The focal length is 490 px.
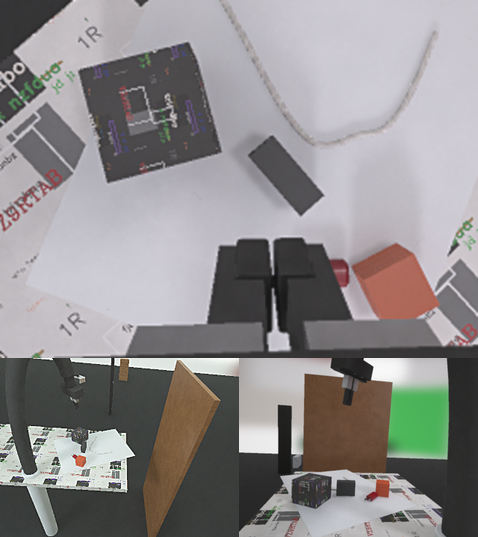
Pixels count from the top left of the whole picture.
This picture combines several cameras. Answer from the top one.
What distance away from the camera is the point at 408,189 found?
417mm

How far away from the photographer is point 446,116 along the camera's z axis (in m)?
0.412

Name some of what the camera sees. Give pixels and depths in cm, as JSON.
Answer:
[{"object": "cube", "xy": [395, 284], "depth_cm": 37.8}, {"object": "box", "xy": [286, 175], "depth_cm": 37.0}]

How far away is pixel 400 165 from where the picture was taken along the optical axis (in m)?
0.416

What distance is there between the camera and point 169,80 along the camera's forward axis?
0.345m
